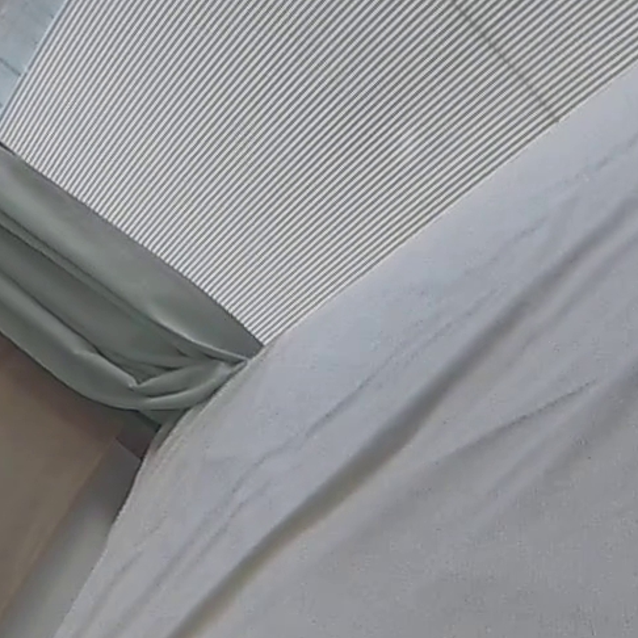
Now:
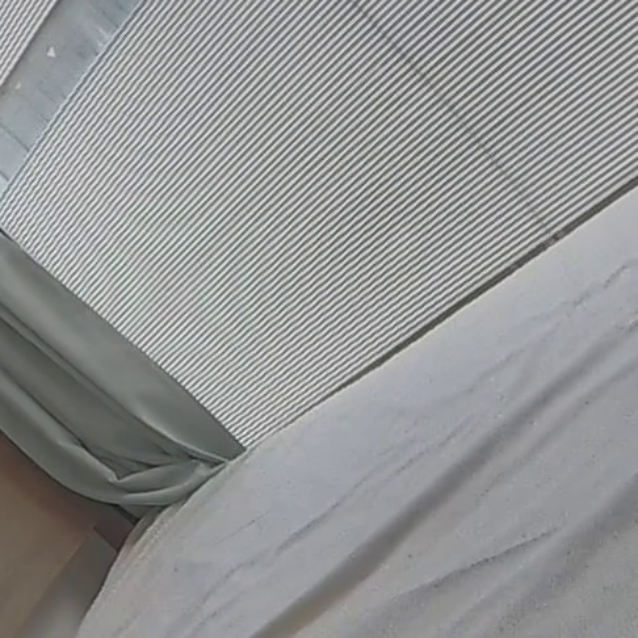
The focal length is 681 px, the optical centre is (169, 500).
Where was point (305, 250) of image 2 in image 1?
[314, 136]
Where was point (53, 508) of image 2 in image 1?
[74, 419]
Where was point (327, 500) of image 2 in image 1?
[354, 381]
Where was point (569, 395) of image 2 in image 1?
[599, 252]
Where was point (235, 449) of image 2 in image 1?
[254, 346]
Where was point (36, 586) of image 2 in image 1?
[62, 497]
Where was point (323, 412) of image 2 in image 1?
[343, 300]
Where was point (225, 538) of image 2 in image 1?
[251, 431]
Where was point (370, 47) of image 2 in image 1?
out of view
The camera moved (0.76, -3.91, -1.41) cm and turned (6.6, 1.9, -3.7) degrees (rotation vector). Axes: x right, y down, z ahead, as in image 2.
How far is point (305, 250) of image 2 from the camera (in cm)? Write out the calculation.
Match in image 1: (314, 136)
Lens distortion: too large to triangulate
Depth ≈ 122.8 cm
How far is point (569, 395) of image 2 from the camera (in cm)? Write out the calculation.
Match in image 1: (599, 252)
Lens distortion: too large to triangulate
Depth ≈ 59.7 cm
